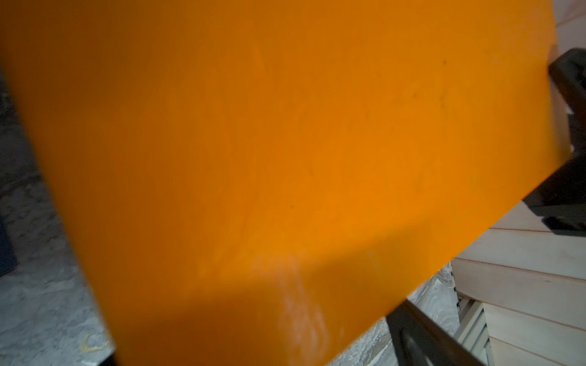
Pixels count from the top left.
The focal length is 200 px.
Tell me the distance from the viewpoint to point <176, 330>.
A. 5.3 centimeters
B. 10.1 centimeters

A

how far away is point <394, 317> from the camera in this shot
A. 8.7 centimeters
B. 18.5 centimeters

A

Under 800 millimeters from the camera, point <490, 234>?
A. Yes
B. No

A

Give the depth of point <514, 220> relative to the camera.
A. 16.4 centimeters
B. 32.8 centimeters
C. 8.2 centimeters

B

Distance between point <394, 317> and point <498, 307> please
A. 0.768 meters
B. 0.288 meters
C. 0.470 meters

C

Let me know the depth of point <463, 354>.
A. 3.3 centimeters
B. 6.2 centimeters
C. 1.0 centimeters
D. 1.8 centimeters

B

